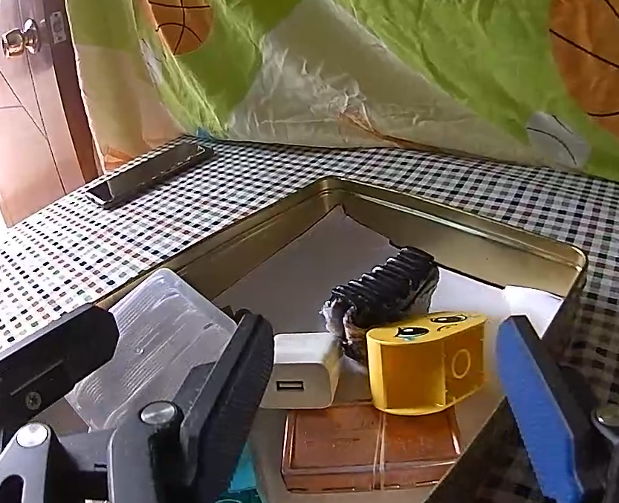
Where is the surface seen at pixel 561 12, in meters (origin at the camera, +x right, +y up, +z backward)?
(0.194, 0.187, -0.283)

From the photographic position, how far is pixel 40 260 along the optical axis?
0.397 meters

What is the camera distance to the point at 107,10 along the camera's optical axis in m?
0.563

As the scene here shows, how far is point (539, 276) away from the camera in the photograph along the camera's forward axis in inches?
9.31

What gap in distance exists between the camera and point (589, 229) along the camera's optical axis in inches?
12.05

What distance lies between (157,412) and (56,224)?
0.459 m

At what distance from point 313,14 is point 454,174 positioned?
22.1 centimetres

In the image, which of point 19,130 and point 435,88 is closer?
point 435,88

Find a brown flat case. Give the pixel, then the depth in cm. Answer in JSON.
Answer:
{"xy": [371, 448], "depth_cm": 17.4}

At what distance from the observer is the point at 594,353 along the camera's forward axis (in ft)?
0.699

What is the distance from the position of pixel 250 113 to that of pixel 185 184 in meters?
0.114

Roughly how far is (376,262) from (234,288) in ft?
0.318

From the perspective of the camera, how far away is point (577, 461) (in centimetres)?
6.1

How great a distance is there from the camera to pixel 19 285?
36.3cm

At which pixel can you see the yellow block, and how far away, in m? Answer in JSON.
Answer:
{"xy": [426, 362], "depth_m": 0.176}

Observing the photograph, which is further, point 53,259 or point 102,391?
point 53,259

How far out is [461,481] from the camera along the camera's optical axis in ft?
0.464

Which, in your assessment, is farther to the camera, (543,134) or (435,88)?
(435,88)

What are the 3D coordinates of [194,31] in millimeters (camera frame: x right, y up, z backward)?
(-149, 261, -501)
